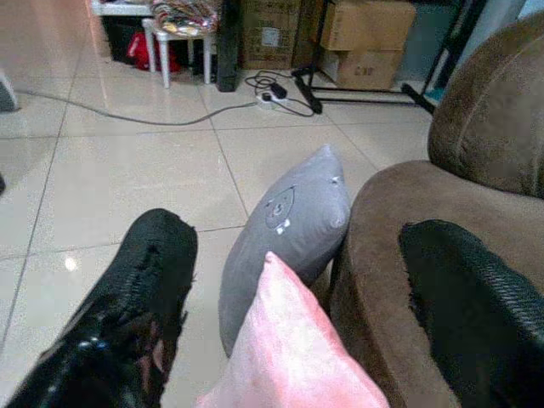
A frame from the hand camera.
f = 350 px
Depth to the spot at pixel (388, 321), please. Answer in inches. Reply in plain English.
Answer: The distance between the lens and the spot at pixel (388, 321) is 14.9 inches.
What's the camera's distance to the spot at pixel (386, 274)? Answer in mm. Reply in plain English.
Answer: The estimated depth of the spot at pixel (386, 274) from the camera is 418 millimeters.
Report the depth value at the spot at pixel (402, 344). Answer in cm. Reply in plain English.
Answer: The camera sees the spot at pixel (402, 344) at a depth of 35.7 centimeters.
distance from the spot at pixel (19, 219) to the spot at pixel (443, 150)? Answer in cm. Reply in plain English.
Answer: A straight line from the spot at pixel (19, 219) to the spot at pixel (443, 150) would be 103.4 centimeters long.
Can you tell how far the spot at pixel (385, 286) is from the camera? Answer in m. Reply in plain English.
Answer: Relative to the camera, the spot at pixel (385, 286) sits at a depth of 0.408 meters.
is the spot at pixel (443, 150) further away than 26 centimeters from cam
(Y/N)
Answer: Y
